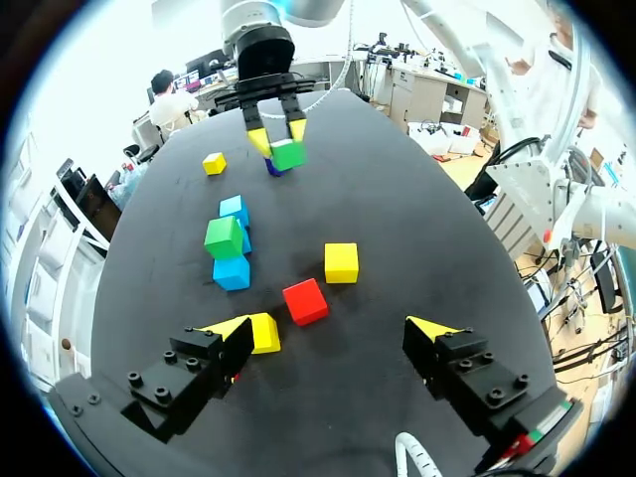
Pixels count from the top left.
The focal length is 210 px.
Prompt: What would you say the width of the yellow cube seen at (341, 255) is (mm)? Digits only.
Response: 30

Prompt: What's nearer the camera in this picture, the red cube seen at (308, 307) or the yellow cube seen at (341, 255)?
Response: red cube

